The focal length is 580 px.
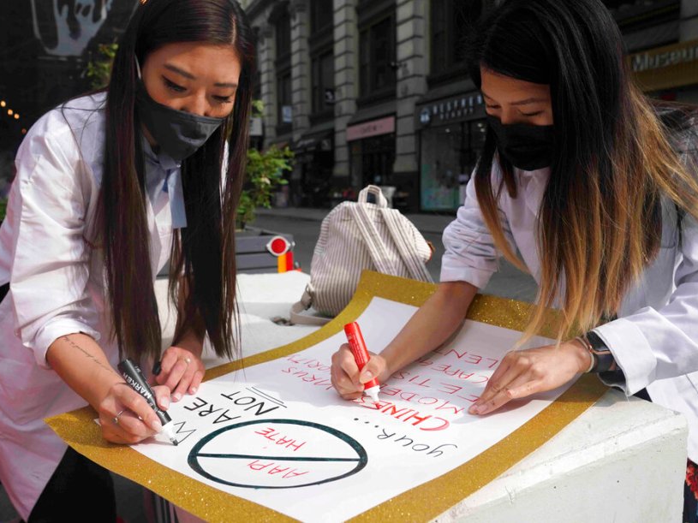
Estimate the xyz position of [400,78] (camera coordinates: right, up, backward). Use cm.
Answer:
(140, 500, -1569)

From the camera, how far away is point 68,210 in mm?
1104

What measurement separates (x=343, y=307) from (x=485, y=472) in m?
1.23

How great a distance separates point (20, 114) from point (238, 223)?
5.88 ft

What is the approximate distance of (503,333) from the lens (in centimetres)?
125

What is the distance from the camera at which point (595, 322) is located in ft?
3.61

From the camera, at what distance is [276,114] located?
24.8 m

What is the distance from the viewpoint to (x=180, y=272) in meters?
1.44

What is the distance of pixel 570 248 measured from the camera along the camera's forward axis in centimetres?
107

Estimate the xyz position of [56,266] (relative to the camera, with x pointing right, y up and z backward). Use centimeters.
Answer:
(-55, -1, -107)

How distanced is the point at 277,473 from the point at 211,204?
2.53ft

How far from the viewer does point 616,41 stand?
1.05 metres

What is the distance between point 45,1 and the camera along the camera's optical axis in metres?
4.15

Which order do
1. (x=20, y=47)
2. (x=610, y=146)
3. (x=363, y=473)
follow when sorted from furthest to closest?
(x=20, y=47) → (x=610, y=146) → (x=363, y=473)

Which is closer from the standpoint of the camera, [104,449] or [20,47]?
[104,449]

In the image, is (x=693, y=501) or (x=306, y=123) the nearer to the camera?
(x=693, y=501)

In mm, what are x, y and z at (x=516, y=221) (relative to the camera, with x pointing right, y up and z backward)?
(382, 92, -1313)

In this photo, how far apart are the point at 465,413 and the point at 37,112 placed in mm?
4372

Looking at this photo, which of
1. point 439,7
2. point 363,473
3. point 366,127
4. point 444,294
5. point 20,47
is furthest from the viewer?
point 366,127

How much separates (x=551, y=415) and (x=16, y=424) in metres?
1.08

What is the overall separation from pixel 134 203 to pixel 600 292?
3.04 ft

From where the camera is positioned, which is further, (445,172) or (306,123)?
(306,123)

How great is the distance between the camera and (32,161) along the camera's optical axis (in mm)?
1101
